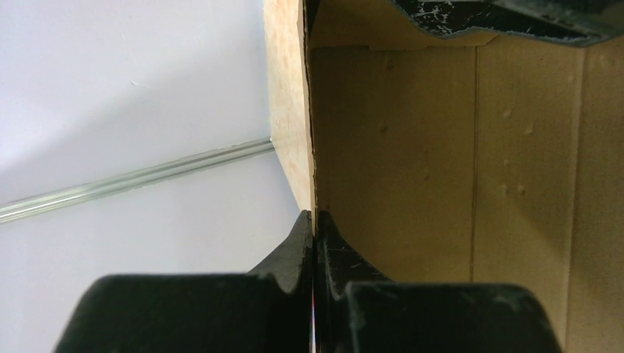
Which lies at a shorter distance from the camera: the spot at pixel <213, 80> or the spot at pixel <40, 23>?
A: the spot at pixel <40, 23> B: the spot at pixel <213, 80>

A: the spot at pixel <40, 23>

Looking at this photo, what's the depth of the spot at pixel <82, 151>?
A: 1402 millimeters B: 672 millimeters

B: 672 millimeters

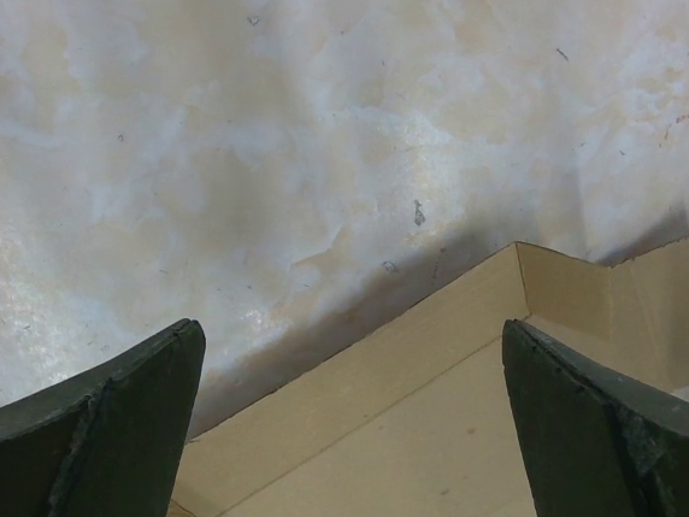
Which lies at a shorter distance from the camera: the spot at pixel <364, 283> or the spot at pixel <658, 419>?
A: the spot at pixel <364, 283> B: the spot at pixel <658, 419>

B: the spot at pixel <658, 419>

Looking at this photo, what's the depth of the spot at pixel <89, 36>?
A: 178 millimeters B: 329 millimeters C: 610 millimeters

A: 178 millimeters

